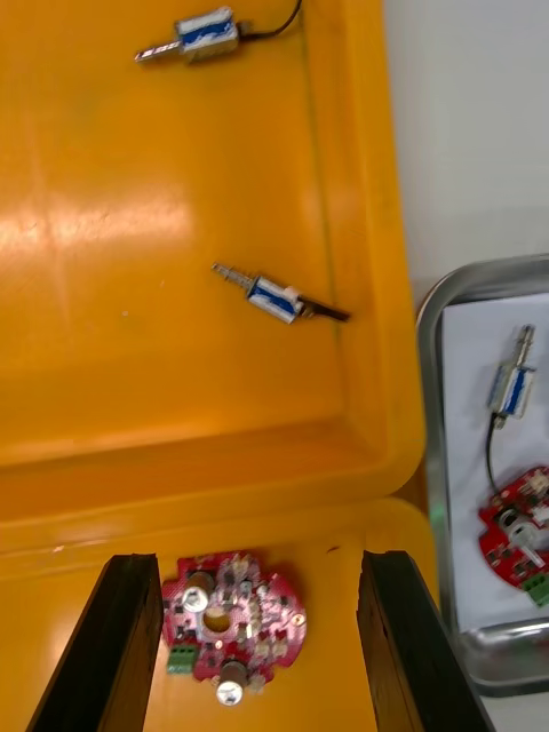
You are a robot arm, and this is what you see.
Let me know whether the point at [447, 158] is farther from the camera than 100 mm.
yes

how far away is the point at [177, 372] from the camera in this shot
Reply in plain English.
The point at [177, 372] lies at roughly 261 mm from the camera.

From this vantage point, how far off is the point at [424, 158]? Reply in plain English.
The point at [424, 158] is at a depth of 250 mm.

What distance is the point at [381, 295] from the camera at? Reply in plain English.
The estimated depth of the point at [381, 295] from the camera is 194 mm.

